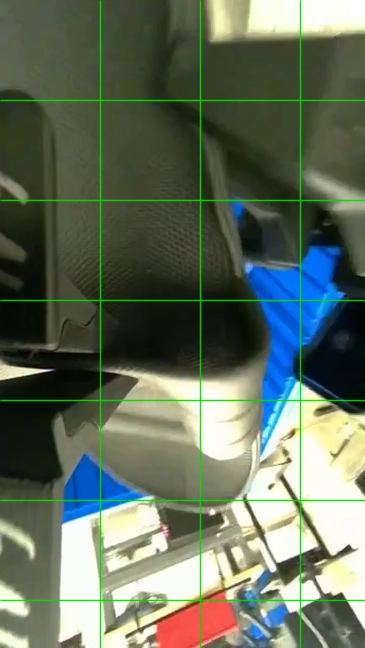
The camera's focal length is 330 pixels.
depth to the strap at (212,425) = 11.0 centimetres
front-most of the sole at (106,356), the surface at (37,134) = The surface at (37,134)
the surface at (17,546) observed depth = 3.7 centimetres
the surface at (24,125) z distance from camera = 3.7 centimetres
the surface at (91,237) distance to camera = 11.5 centimetres
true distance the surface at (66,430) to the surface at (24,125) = 4.9 centimetres
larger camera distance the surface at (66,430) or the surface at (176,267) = The surface at (176,267)
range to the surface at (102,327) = 7.8 centimetres
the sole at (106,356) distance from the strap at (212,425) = 4.7 centimetres
